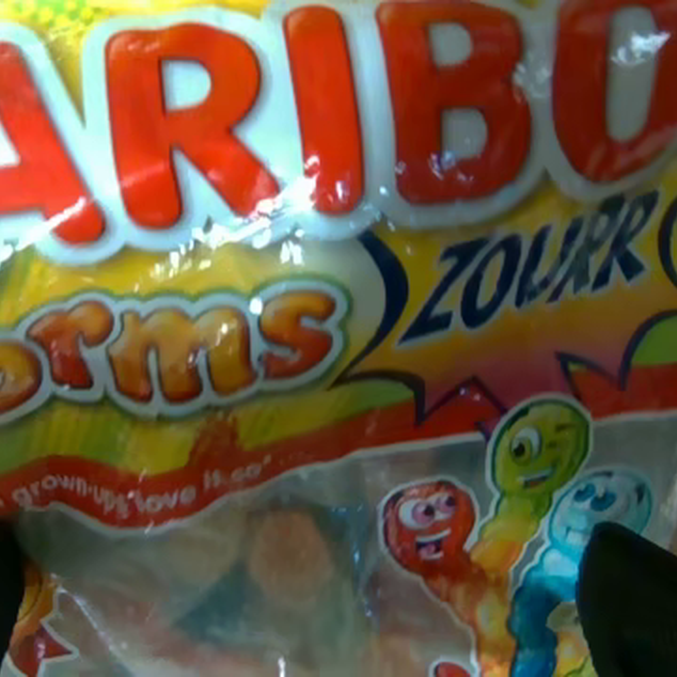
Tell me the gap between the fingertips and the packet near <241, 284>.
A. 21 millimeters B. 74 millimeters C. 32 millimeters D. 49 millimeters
D
